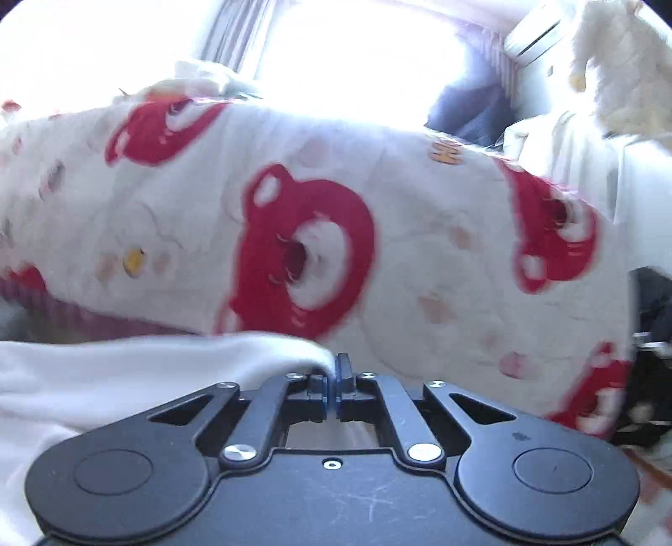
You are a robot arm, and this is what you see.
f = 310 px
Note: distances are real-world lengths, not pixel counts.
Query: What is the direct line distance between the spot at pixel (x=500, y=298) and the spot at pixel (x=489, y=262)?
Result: approximately 5 cm
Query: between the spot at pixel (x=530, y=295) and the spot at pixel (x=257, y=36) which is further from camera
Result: the spot at pixel (x=257, y=36)
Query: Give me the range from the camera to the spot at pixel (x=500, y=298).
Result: approximately 40 cm
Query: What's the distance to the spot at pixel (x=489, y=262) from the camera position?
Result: approximately 39 cm
